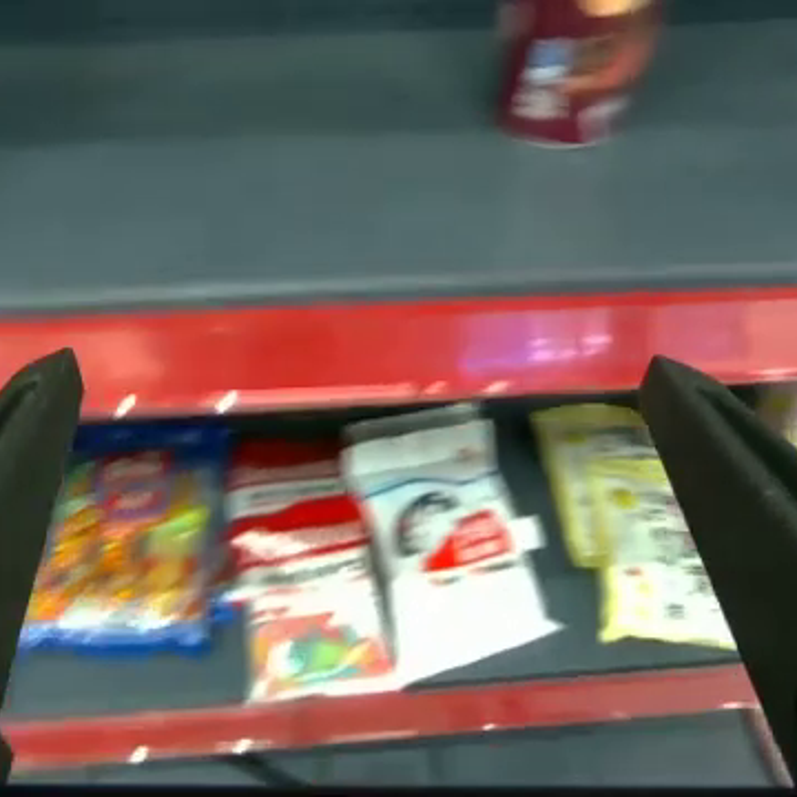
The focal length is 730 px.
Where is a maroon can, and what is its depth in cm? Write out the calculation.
Pixel: (581, 43)
Endpoints: (505, 73), (640, 73)
Apparent span = 640 - 505 = 135 px
Actual span ≈ 6.5 cm
Distance from the camera = focal length × actual span / apparent span = 730 × 6.5 / 135 = 35.1 cm
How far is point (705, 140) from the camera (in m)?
0.378
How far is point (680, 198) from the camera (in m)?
0.338
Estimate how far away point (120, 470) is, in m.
0.699
